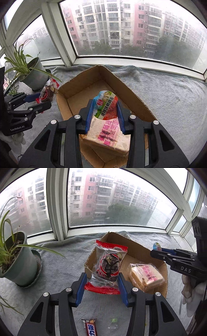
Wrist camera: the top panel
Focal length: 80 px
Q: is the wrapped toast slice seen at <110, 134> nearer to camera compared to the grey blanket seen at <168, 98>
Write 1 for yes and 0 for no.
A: 1
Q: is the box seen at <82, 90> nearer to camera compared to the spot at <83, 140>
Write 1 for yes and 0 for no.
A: 0
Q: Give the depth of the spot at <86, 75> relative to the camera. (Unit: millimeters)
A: Maybe 251 millimeters.
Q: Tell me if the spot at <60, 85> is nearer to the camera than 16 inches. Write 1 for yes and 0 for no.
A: 1
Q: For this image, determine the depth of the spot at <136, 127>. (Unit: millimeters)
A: Roughly 57 millimeters.
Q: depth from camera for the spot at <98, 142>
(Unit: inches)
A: 4.8 inches or so.
